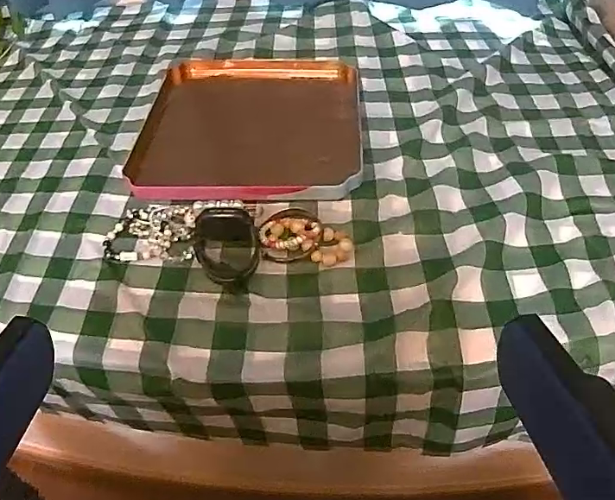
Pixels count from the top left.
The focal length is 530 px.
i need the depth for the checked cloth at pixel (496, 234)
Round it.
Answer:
0.46 m.
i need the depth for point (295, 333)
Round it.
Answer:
0.42 m.
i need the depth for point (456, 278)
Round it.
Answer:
0.43 m.
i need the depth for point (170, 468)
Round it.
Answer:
0.75 m.
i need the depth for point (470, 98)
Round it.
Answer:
0.62 m.
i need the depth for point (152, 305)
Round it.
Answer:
0.44 m.
